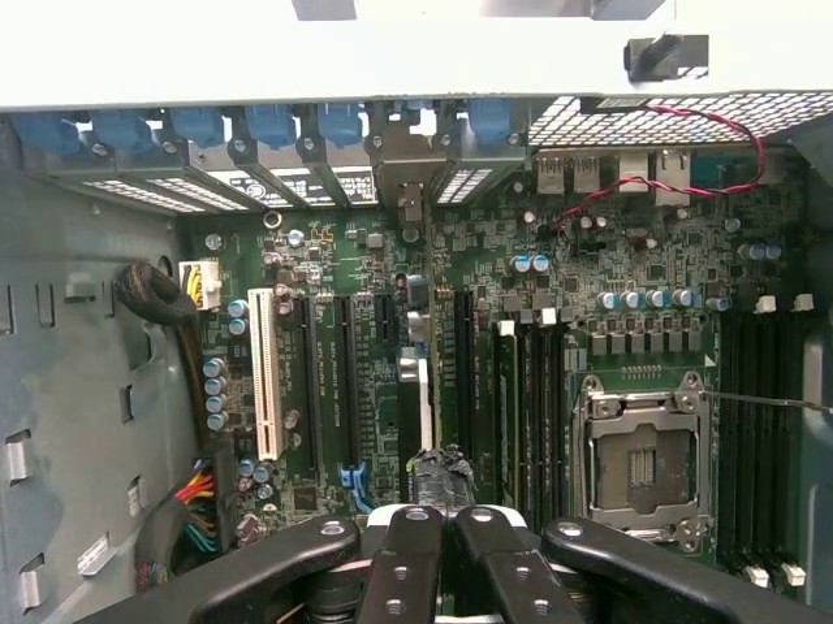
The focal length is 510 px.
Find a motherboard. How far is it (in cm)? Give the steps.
Pixel: (510, 338)
Edge pixels: (207, 394), (779, 364)
Apparent size = sqrt((779 - 207)^2 + (394 - 364)^2) = 573 px
Real size: about 30.3 cm
Depth = focal length * real size / apparent size = 510 * 30.3 / 573 = 27.0 cm
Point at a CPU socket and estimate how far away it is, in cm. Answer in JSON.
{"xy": [643, 442], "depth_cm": 27.4}
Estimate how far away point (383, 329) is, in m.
0.263
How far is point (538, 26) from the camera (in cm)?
11.1
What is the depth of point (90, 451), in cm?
18.0
